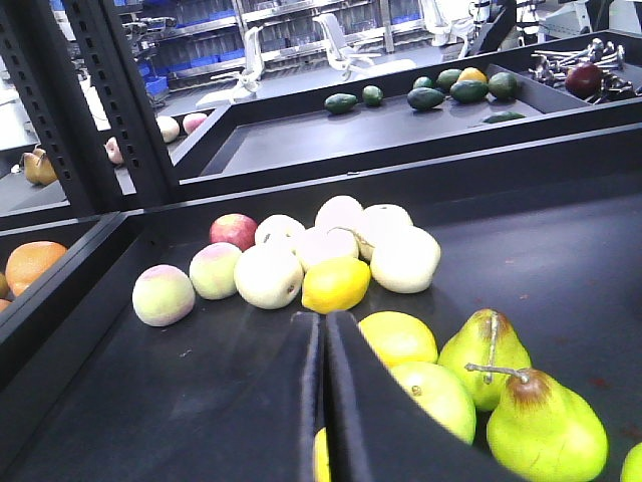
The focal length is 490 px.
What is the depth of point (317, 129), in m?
1.38
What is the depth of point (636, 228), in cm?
62.5
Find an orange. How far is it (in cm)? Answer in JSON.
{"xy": [30, 260], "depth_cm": 74.3}
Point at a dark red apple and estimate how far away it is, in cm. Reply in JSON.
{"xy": [583, 82], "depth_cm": 111.0}
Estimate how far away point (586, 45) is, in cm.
143.7
